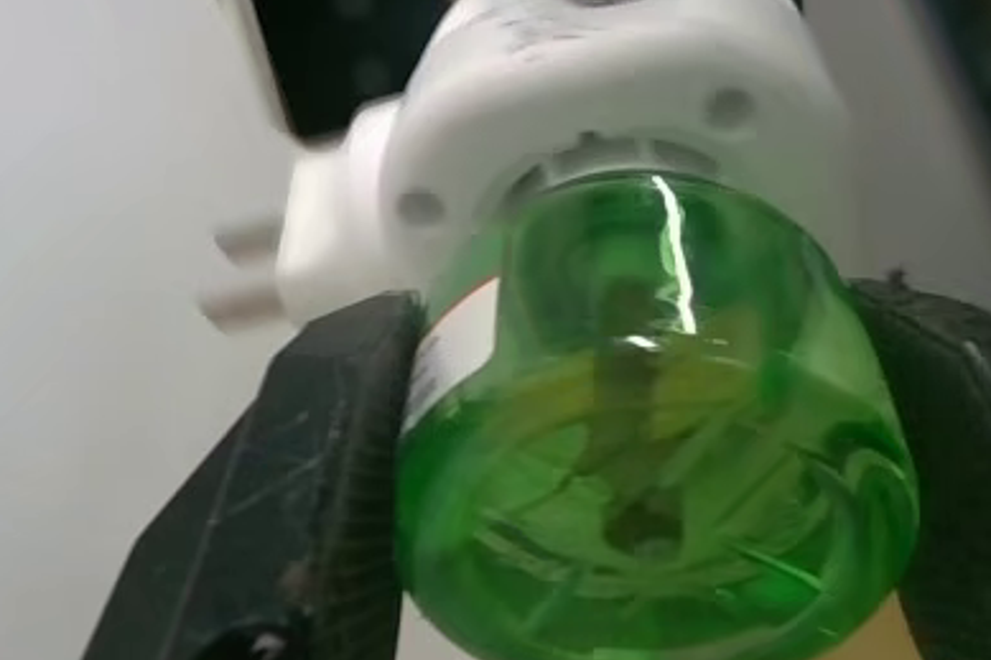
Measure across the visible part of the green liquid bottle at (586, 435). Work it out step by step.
Physical size ≈ 3.8 cm
Edges: (403, 435), (900, 435)
Size in pixels = 900 - 403 = 497 px
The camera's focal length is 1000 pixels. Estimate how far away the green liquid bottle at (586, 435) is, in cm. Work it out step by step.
Distance from the camera = focal length · physical size / size in pixels = 1000 · 3.8 / 497 = 7.6 cm
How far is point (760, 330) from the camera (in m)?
0.08
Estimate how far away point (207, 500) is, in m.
0.07
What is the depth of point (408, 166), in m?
0.11
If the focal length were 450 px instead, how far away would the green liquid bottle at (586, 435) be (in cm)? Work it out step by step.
Distance from the camera = focal length · physical size / size in pixels = 450 · 3.8 / 497 = 3.4 cm
